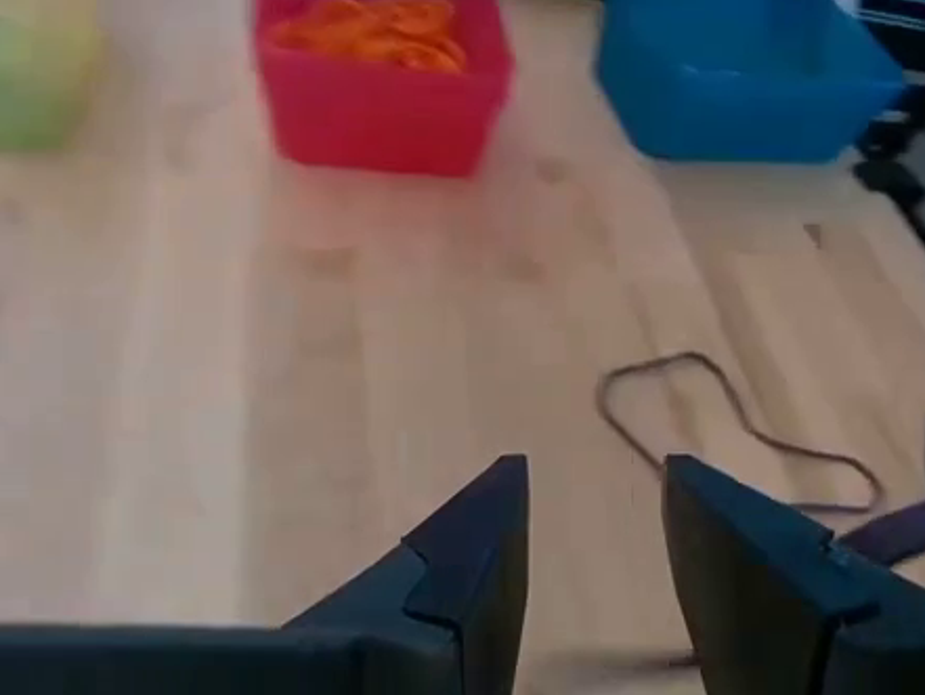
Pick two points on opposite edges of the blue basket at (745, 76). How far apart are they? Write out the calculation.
Physical span ≈ 20.0 cm
Edge pixels: (598, 78), (902, 78)
Span in pixels = 902 − 598 = 304 px
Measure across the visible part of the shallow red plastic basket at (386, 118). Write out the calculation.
Physical span ≈ 11.6 cm
Edge pixels: (263, 85), (508, 85)
Span in pixels = 508 − 263 = 245 px
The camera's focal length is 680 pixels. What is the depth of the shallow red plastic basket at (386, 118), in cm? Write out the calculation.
Distance = focal length × physical span / span in pixels = 680 × 11.6 / 245 = 32.2 cm
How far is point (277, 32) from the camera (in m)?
0.366
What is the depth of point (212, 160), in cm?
34.1
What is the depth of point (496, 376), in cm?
30.9
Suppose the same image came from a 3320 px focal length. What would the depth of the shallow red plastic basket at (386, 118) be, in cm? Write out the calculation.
Distance = focal length × physical span / span in pixels = 3320 × 11.6 / 245 = 157.2 cm
